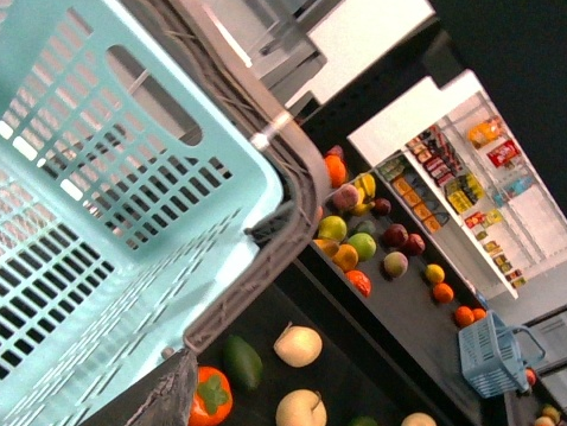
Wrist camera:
left or right from the jaws to the teal basket located at [69, 204] ... left
fingertip approach distance the teal basket located at [69, 204] (inches) ... 13.4
